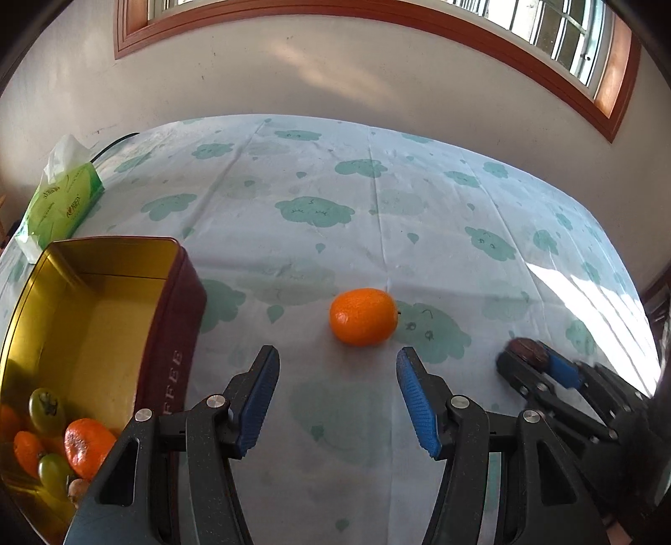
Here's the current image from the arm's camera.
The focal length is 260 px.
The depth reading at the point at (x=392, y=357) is 6.3 inches.
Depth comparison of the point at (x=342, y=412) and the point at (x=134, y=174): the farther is the point at (x=134, y=174).
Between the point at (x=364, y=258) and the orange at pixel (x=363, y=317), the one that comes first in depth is the orange at pixel (x=363, y=317).
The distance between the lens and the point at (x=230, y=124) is 13.5 inches.
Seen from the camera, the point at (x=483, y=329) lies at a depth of 7.0 inches.
